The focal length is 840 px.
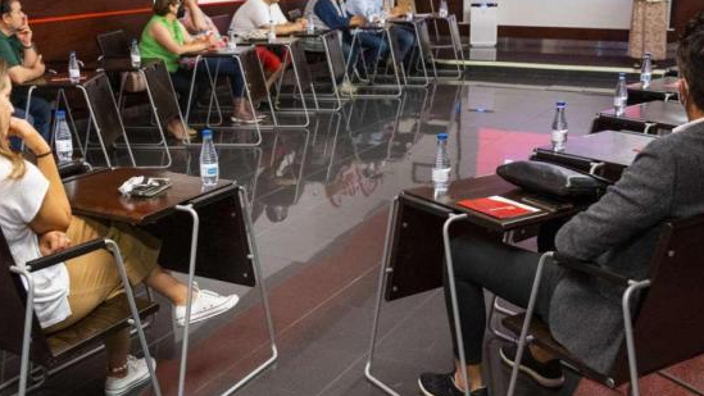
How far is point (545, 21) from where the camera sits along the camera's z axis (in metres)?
12.1

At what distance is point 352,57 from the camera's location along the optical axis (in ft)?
29.5

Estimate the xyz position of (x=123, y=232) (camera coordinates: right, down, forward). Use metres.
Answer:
(-0.80, 0.12, 2.93)

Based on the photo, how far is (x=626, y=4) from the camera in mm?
11531

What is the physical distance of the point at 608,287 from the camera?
7.29 feet

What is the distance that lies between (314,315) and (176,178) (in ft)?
3.13

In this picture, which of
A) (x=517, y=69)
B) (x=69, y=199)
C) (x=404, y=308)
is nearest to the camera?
(x=69, y=199)

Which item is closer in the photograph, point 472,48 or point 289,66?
point 289,66

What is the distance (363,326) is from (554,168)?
125cm

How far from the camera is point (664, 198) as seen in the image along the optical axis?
82.2 inches

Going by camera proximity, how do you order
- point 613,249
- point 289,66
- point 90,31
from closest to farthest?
point 613,249 → point 90,31 → point 289,66

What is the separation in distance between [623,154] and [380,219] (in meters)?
1.96

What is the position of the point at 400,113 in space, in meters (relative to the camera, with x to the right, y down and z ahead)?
(0.46, -0.80, 8.03)

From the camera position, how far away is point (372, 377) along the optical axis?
3.09 metres

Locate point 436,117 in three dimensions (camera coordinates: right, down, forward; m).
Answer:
(0.78, -0.75, 7.86)

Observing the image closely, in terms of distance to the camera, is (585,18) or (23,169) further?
(585,18)

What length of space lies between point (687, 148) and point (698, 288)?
0.36m

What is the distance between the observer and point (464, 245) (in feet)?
8.76

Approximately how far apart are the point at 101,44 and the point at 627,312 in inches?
237

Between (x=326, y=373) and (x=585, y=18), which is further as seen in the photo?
(x=585, y=18)

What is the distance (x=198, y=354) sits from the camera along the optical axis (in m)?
3.32

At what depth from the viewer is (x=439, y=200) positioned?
265cm

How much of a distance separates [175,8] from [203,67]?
2.09 feet
